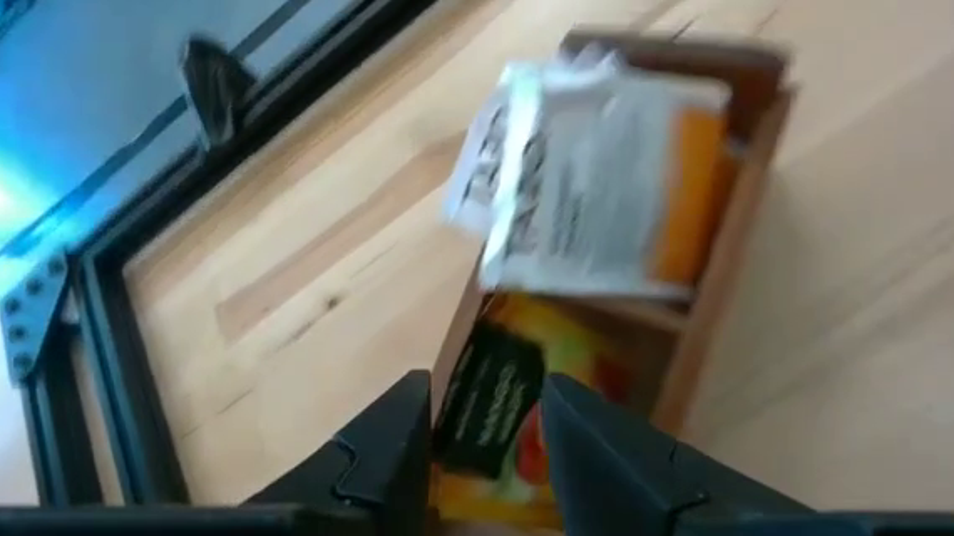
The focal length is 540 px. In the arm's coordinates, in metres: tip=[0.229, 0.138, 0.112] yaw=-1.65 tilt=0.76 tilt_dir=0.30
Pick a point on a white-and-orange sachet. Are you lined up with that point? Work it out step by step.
White-and-orange sachet: at (593, 175)
Spot straight below the gripper: (569, 448)
Gap right in the image ≈ 0.022 m
Gap up in the image ≈ 0.069 m
Image right, in the arm's axes = (cos(yaw), sin(yaw)) = (cos(-1.65), sin(-1.65)) = (-0.079, -0.997)
Image up, in the arm's axes = (-sin(yaw), cos(yaw)) = (0.997, -0.079)
Move = gap right · image right + gap up · image up = 0.022 · (-0.079, -0.997) + 0.069 · (0.997, -0.079) = (0.067, -0.027) m
Goal = tip + move = (0.229, 0.138) + (0.067, -0.027) = (0.296, 0.111) m
Length of the move = √(0.067² + (-0.027)²) = 0.072 m
Lined up (within 0.02 m)? 0.072 ≥ 0.02, so no
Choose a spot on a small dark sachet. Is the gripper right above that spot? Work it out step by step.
Small dark sachet: at (487, 402)
Spot straight below the gripper: (569, 448)
Gap right in the image ≈ -0.016 m
Gap up in the image ≈ 0.009 m
Image right, in the arm's axes = (cos(yaw), sin(yaw)) = (cos(-1.65), sin(-1.65)) = (-0.079, -0.997)
Image up, in the arm's axes = (-sin(yaw), cos(yaw)) = (0.997, -0.079)
Move = gap right · image right + gap up · image up = -0.016 · (-0.079, -0.997) + 0.009 · (0.997, -0.079) = (0.010, 0.015) m
Goal = tip + move = (0.229, 0.138) + (0.010, 0.015) = (0.239, 0.153) m
Length of the move = √(0.010² + 0.015²) = 0.018 m
Lined up (within 0.02 m)? 0.018 < 0.02, so yes
